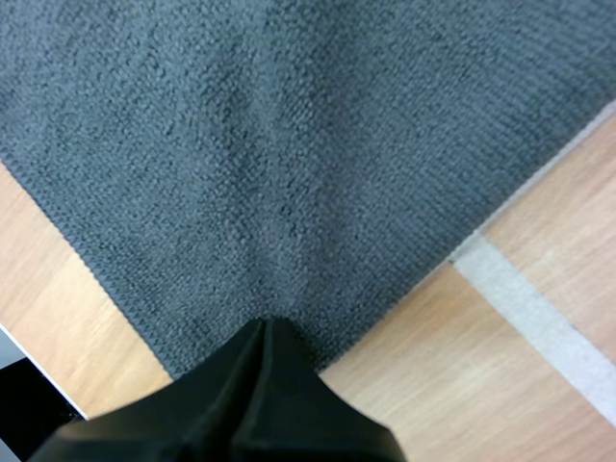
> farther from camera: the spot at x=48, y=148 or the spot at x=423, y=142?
the spot at x=48, y=148
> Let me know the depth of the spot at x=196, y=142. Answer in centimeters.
10.7 cm
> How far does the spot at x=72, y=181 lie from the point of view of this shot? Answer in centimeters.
12.0 cm
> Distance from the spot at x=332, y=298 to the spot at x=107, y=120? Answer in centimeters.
8.7 cm
